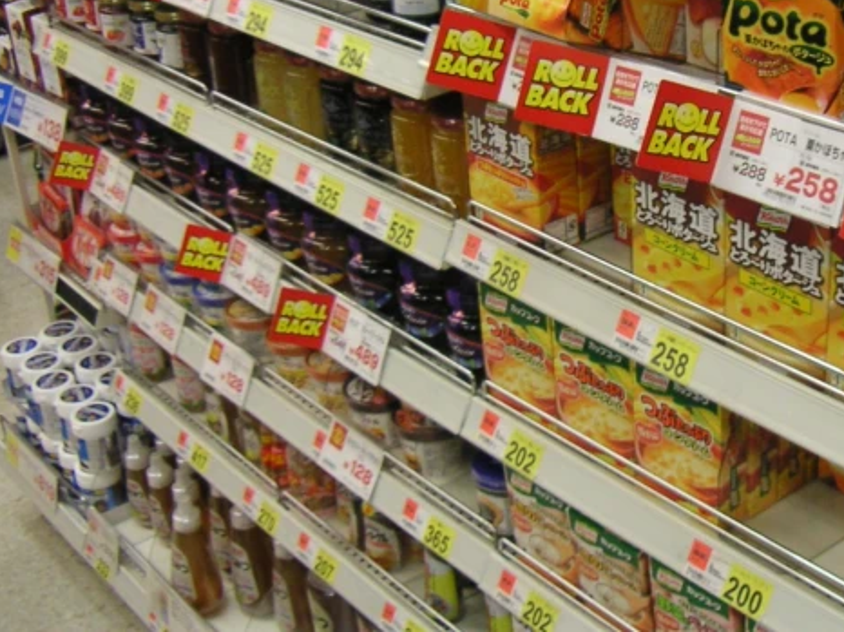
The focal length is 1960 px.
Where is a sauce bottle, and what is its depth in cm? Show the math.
Location: (250, 565)
Edges: (238, 507), (259, 616)
Size in pixels = sqrt((259 - 238)**2 + (616 - 507)**2) = 111 px
Physical size ~ 13.4 cm
Distance from the camera = focal length * physical size / size in pixels = 1960 * 13.4 / 111 = 236.6 cm
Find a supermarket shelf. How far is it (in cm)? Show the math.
Location: (234, 127)
Edges: (57, 44), (444, 239)
Size in pixels = sqrt((444 - 57)**2 + (239 - 44)**2) = 433 px
Physical size ~ 47.4 cm
Distance from the camera = focal length * physical size / size in pixels = 1960 * 47.4 / 433 = 214.6 cm
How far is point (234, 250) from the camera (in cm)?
217.9
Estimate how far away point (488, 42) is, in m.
1.626
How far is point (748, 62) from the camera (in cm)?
144.1
